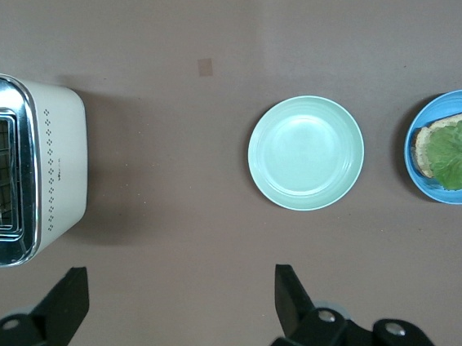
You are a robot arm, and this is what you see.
> With 12 o'clock as straight ahead, which is closer to the direction of the toaster for a viewer at the camera looking where it looks: 9 o'clock or 3 o'clock?
9 o'clock
> Which answer, left or right, is the true side of the gripper where the toaster sits in the camera view?
left
